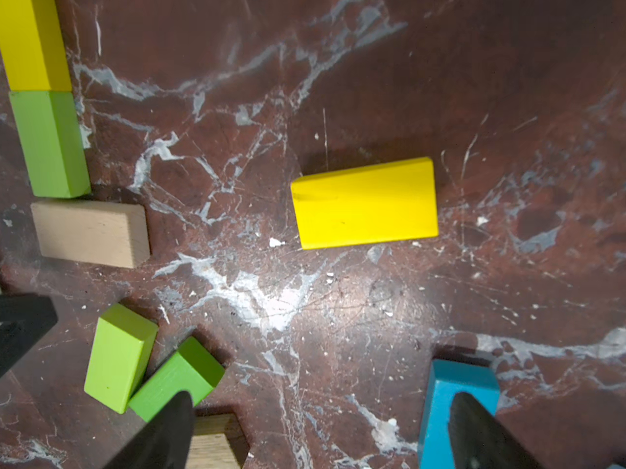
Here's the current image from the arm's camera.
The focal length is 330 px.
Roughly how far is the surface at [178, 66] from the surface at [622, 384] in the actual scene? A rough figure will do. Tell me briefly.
About 25 centimetres apart.
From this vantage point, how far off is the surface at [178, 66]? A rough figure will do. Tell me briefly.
15 centimetres or so.
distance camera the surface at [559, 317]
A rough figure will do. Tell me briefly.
About 15 centimetres.
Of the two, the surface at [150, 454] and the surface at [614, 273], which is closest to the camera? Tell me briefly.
The surface at [150, 454], it seems.
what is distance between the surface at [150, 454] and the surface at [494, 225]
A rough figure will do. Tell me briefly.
My estimate is 14 centimetres.
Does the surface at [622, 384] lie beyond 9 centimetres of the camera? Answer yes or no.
yes
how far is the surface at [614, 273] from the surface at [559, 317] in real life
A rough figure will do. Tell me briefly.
Roughly 3 centimetres in a straight line.
